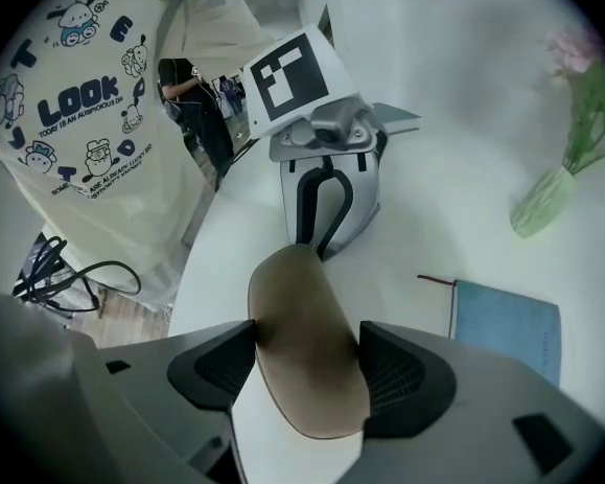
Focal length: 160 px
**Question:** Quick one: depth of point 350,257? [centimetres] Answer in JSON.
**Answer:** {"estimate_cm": 18.6}

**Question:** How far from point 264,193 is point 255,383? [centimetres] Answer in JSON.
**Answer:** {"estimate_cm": 28.5}

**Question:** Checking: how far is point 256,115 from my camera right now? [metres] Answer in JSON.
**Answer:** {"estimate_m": 0.120}

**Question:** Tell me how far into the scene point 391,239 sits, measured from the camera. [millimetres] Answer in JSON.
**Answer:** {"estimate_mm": 184}

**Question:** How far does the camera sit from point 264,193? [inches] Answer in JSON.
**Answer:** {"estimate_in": 11.2}

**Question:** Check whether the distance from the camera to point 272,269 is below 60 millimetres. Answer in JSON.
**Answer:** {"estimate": false}

